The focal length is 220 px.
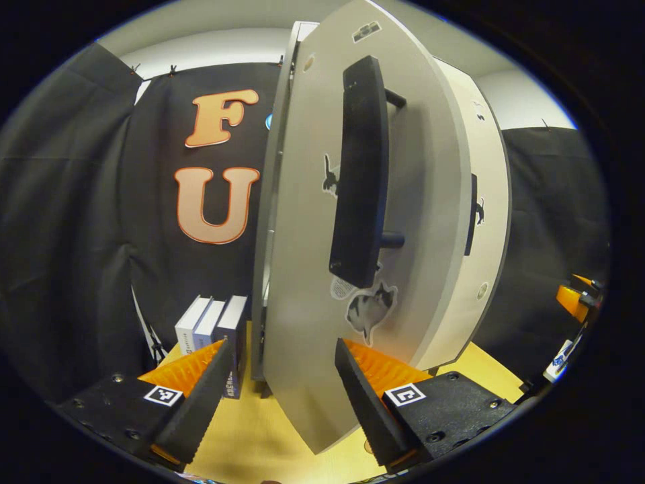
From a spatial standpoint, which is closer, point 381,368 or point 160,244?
point 381,368

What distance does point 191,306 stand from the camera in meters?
0.360

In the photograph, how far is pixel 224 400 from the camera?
1.025 feet

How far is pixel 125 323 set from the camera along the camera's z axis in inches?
19.92

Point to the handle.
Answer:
(361, 175)

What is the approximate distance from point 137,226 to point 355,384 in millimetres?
871

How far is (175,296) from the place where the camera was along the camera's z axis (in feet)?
2.170

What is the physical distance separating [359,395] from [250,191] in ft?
2.290

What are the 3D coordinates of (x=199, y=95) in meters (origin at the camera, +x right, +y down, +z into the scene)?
(-0.486, -0.733, 0.605)

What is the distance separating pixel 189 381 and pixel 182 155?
83.2 centimetres

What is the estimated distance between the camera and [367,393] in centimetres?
7.3

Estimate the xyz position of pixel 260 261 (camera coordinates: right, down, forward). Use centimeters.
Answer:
(-9.3, 3.4, 31.1)

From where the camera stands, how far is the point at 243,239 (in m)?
0.683

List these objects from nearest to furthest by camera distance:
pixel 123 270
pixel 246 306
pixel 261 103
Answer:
pixel 246 306, pixel 123 270, pixel 261 103

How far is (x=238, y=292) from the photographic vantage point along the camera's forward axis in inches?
27.81

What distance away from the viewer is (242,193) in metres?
0.661

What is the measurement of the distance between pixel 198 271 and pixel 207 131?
608 millimetres
